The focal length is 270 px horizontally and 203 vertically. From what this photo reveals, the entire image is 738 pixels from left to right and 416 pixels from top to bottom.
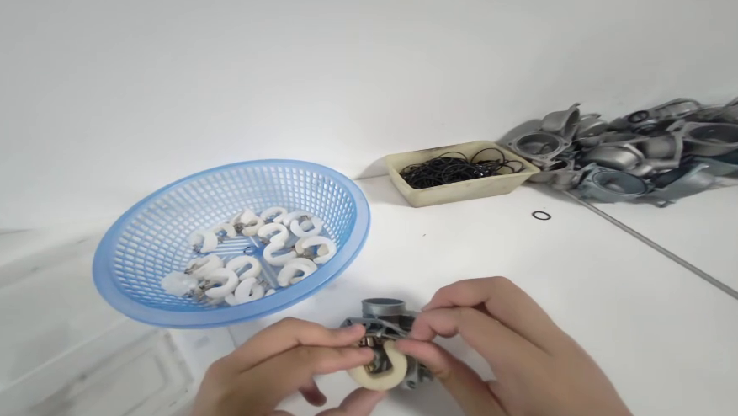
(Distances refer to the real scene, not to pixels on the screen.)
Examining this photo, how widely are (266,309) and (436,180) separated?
0.33 meters

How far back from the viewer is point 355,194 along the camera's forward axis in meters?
0.28

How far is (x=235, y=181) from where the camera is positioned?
0.35 meters

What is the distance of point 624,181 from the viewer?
0.42m

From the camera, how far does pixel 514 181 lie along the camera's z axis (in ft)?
1.35

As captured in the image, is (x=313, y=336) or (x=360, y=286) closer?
(x=313, y=336)

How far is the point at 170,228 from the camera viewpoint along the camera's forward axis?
0.30 metres

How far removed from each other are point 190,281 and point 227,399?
0.649 feet

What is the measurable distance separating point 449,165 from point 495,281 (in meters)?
0.29

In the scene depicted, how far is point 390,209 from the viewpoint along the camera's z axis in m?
0.41

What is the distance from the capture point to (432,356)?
17.4cm

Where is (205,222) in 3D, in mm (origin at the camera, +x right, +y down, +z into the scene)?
(-240, 28, 353)

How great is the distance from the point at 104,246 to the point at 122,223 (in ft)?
0.15

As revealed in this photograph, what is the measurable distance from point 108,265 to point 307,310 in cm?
20.0

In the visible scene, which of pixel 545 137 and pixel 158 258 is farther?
pixel 545 137

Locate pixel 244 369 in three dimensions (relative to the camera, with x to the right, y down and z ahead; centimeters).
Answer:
(-7.2, 12.5, 14.1)

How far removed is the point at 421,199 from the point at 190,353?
0.35 m

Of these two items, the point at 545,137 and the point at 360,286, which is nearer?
the point at 360,286

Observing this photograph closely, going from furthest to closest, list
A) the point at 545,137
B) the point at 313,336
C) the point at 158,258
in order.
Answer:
1. the point at 545,137
2. the point at 158,258
3. the point at 313,336

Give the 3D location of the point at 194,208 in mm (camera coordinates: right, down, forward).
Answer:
(-244, 1, 334)

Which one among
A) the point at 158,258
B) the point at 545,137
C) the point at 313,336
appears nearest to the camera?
the point at 313,336

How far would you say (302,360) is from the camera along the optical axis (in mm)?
152

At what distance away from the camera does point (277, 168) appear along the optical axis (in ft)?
1.16
